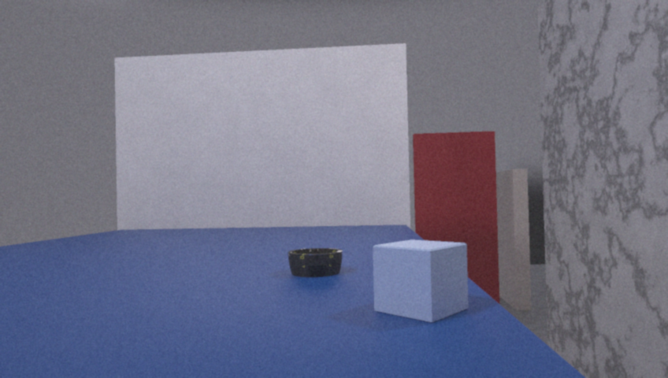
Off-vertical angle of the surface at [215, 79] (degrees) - 0 deg
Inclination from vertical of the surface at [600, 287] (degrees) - 0 deg
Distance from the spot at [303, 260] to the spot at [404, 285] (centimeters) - 17 centimeters
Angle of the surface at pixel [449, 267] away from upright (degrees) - 0 deg
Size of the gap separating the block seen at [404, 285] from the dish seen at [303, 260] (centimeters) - 12 centimeters
